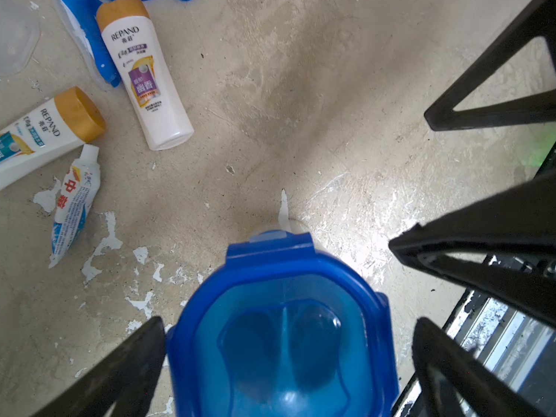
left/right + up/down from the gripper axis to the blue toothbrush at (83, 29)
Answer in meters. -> 0.180 m left; 0.108 m up.
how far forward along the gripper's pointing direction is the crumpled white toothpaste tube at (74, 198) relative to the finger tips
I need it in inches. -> Approximately 5.1 in.
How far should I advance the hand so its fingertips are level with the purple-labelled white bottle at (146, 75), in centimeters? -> Approximately 16.2 cm.
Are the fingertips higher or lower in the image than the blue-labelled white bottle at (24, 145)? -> Lower.
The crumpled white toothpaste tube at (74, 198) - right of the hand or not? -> No.
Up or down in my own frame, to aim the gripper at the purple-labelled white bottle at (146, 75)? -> Up.
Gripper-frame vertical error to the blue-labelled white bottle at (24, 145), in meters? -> 0.027 m up.
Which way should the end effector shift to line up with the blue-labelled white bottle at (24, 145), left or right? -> Left.
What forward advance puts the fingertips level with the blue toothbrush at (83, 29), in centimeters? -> Approximately 19.2 cm.
